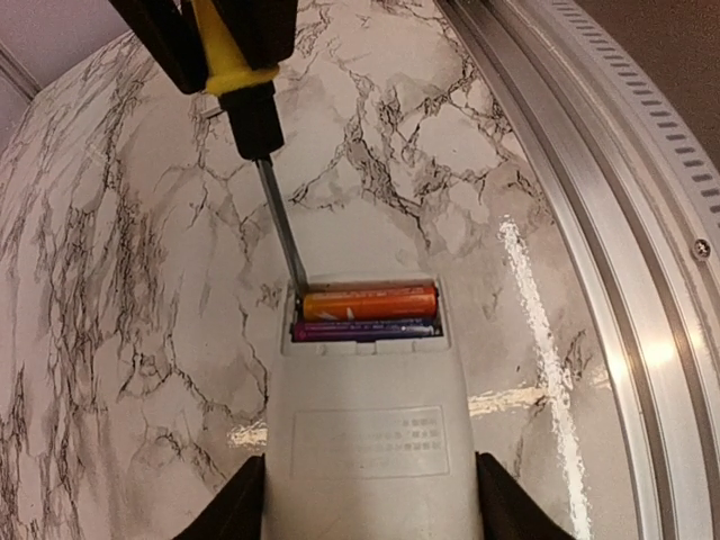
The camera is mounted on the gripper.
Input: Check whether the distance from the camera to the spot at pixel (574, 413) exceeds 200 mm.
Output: no
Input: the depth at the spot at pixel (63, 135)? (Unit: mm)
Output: Around 347 mm.
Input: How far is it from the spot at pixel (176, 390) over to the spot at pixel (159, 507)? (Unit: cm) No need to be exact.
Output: I'd say 6 cm.
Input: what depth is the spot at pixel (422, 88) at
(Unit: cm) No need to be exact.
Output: 23 cm from the camera.
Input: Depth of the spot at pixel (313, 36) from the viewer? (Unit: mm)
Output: Estimated at 285 mm.
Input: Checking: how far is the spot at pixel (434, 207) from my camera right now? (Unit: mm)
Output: 188 mm.
